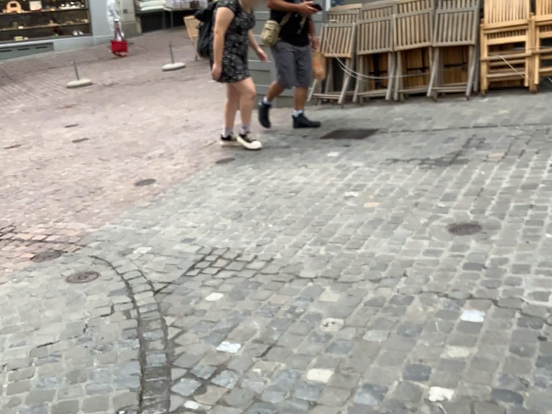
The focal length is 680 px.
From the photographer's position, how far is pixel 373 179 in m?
4.75

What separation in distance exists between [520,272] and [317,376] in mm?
1159

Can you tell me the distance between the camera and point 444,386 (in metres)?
2.35

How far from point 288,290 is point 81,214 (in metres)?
2.28

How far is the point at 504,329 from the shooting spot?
265 cm

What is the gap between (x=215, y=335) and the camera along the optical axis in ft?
9.48

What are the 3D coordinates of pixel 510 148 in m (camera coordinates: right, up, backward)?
(1.71, 0.43, -4.94)

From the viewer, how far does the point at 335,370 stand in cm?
254

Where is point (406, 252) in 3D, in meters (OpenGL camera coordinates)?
(0.66, -0.23, -3.48)

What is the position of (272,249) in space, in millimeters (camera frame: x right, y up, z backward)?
(-20, -236, -3791)

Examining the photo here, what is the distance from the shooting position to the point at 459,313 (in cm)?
281

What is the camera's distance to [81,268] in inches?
152

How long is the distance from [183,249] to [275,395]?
1688 millimetres

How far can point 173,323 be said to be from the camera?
9.97 ft

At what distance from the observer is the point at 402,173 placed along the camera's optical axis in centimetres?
479
